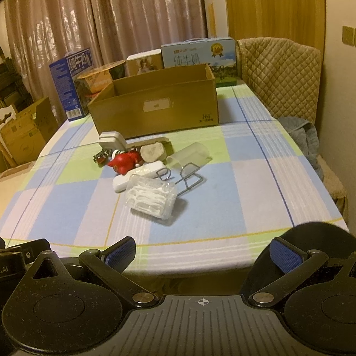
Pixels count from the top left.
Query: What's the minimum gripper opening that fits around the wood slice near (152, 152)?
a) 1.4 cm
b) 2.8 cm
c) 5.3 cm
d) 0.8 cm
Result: c)
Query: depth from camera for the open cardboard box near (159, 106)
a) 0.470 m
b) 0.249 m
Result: a)
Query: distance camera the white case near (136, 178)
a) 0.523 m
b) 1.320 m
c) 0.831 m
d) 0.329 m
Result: d)
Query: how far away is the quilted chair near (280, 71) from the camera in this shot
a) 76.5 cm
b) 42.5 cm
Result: a)
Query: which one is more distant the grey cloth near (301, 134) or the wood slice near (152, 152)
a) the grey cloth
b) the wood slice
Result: a)
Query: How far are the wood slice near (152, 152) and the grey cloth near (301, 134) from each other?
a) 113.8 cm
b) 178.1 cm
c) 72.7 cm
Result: c)
